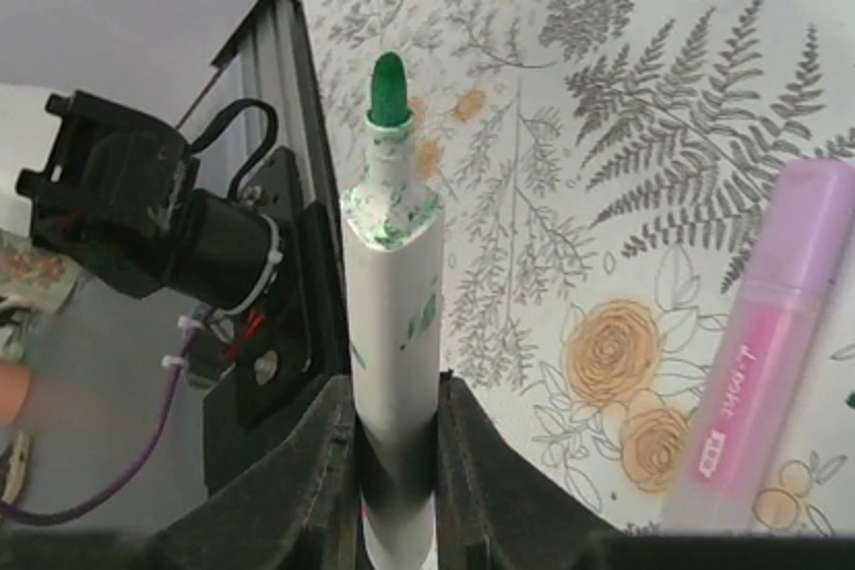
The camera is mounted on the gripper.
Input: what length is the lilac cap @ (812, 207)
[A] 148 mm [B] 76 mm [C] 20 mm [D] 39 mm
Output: [D] 39 mm
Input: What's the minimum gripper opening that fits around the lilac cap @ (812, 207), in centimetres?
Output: 2.2 cm.
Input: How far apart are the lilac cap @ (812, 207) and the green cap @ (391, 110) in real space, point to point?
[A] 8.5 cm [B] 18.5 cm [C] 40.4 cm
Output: [B] 18.5 cm
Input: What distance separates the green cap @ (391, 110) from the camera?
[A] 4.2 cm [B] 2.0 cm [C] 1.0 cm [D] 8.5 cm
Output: [D] 8.5 cm
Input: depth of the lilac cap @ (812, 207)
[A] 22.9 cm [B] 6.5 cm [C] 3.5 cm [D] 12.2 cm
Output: [A] 22.9 cm
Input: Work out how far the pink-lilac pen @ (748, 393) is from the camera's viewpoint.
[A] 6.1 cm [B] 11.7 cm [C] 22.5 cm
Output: [C] 22.5 cm
